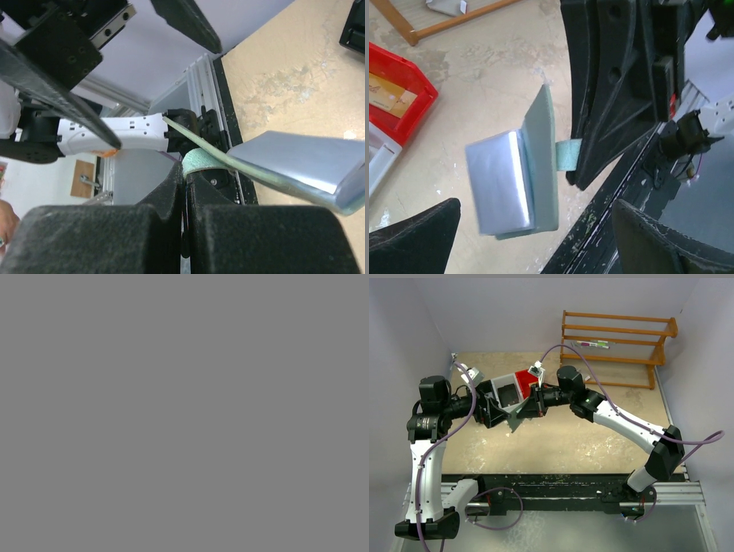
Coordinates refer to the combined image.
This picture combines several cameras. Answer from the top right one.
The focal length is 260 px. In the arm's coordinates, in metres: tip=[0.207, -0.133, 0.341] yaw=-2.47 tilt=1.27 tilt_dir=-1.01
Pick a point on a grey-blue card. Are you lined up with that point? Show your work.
Grey-blue card: at (497, 183)
Going straight down, the gripper lands at: (509, 228)
Offset right in the image ≈ -0.013 m
Offset up in the image ≈ 0.038 m
Image right, in the arm's axes = (cos(yaw), sin(yaw)) = (cos(-2.47), sin(-2.47)) = (-0.783, -0.622)
Image up, in the arm's axes = (-sin(yaw), cos(yaw)) = (0.622, -0.783)
Move = offset right × image right + offset up × image up = -0.013 × (-0.783, -0.622) + 0.038 × (0.622, -0.783) = (0.034, -0.022) m
Goal = tip + move = (0.207, -0.133) + (0.034, -0.022) = (0.241, -0.155) m
Distance to move = √(0.034² + (-0.022)²) = 0.040 m
Lined up (within 0.02 m)? 0.040 ≥ 0.02, so no
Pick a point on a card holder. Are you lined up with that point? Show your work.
Card holder: at (543, 144)
Going straight down, the gripper lands at: (509, 228)
Offset right in the image ≈ 0.011 m
Offset up in the image ≈ 0.053 m
Image right, in the arm's axes = (cos(yaw), sin(yaw)) = (cos(-2.47), sin(-2.47)) = (-0.783, -0.622)
Image up, in the arm's axes = (-sin(yaw), cos(yaw)) = (0.622, -0.783)
Move = offset right × image right + offset up × image up = 0.011 × (-0.783, -0.622) + 0.053 × (0.622, -0.783) = (0.024, -0.048) m
Goal = tip + move = (0.207, -0.133) + (0.024, -0.048) = (0.231, -0.181) m
Distance to move = √(0.024² + (-0.048)²) = 0.054 m
Lined up (within 0.02 m)? 0.054 ≥ 0.02, so no
